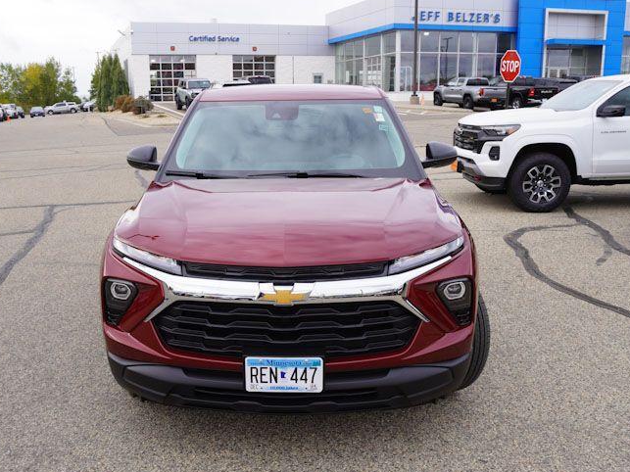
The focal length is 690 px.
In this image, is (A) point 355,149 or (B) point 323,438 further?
(A) point 355,149

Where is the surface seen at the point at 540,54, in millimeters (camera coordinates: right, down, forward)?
(16984, -13741, 54165)

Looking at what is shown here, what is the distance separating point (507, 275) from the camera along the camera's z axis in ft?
21.1

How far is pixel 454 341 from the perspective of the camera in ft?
10.4

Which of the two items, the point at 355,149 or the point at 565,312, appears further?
the point at 565,312

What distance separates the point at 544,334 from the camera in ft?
16.2

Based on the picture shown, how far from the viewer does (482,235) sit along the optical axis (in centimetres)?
815

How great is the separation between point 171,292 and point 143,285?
0.16 m

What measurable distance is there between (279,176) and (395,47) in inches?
1951

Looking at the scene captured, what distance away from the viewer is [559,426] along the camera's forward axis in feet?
11.9

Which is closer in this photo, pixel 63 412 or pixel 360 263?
pixel 360 263

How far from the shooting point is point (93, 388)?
398 cm

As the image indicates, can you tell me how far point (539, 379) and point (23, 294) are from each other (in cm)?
417

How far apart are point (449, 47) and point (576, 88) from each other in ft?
145

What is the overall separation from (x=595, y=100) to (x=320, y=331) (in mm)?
7877

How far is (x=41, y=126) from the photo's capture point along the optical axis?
131 feet

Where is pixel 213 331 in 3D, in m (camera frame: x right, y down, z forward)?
(-0.45, 0.42, 3.05)

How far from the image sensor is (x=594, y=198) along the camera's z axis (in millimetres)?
10822

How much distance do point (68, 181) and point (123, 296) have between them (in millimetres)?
11018

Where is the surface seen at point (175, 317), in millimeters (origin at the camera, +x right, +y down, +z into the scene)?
(-626, 368, 3080)

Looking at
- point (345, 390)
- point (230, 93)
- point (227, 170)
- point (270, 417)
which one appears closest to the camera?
point (345, 390)

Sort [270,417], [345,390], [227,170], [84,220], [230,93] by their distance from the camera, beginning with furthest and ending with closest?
[84,220] > [230,93] > [227,170] > [270,417] > [345,390]

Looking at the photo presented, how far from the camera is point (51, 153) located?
20.4m
